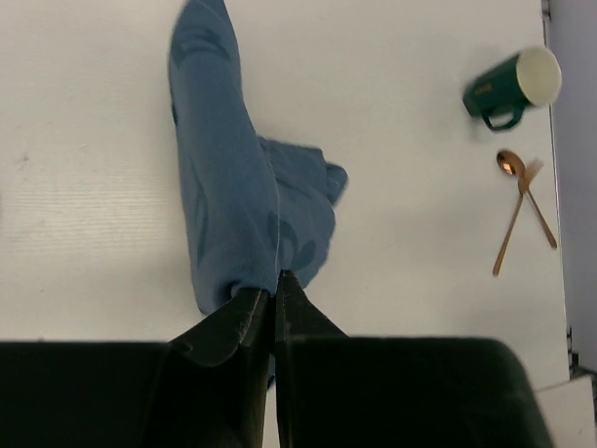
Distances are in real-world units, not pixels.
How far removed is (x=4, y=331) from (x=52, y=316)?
0.046 m

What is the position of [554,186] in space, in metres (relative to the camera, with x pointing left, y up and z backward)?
(-0.460, 0.067, -0.689)

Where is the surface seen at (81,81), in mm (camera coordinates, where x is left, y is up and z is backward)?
(246, 161, -425)

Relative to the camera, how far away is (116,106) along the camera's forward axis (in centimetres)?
43.7

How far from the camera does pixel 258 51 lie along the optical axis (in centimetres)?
49.9

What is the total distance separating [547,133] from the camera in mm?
687

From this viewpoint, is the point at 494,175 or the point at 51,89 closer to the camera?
the point at 51,89

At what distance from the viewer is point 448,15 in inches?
24.22

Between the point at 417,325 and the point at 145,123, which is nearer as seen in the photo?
the point at 145,123

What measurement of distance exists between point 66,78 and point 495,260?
2.171 ft

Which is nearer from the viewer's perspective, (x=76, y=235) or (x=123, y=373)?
(x=123, y=373)

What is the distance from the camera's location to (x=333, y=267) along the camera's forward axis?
1.727 ft

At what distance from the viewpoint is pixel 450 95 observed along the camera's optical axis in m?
0.610

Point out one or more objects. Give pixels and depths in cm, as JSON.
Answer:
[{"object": "copper-coloured spoon", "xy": [510, 162], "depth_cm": 64.6}]

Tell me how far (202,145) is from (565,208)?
76.2 centimetres

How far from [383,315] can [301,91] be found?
33.7 centimetres

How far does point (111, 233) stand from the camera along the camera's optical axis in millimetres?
430

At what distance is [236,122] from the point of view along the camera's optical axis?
19.1 centimetres
